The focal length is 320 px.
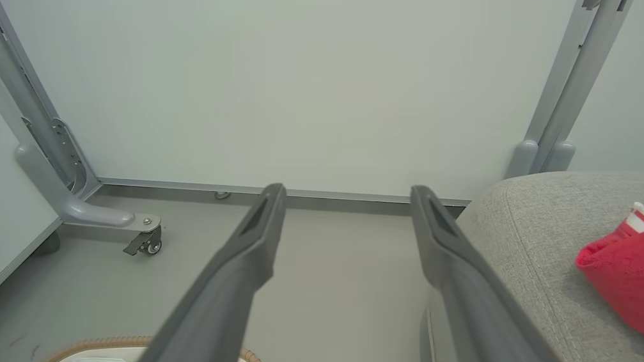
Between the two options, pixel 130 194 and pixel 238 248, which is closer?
pixel 238 248

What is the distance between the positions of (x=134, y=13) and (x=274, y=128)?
0.981 ft

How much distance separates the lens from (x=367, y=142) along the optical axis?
2.011ft

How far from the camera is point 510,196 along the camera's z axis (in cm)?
32.0

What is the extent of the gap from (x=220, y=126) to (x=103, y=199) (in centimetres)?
43.9

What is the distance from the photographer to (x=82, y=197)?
29.42 inches

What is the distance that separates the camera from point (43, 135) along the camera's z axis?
2.195 ft

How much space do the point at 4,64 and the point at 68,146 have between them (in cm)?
20.0

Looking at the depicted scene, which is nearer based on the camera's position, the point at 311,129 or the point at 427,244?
the point at 427,244

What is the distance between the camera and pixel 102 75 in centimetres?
59.7

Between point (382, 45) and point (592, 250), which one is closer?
point (592, 250)

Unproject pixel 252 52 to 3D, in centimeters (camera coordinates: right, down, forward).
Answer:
(-11.7, -21.9, 53.1)

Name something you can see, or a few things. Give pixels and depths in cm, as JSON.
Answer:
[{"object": "seat", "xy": [541, 239], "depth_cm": 26.1}, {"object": "clothing", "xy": [643, 284], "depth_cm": 16.8}]

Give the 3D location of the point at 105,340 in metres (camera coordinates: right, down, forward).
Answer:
(-0.264, 0.195, 0.395)

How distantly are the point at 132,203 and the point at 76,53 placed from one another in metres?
0.38

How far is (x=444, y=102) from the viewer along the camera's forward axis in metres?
0.54

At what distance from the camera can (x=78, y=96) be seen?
635 millimetres

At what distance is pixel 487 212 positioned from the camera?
32.7cm
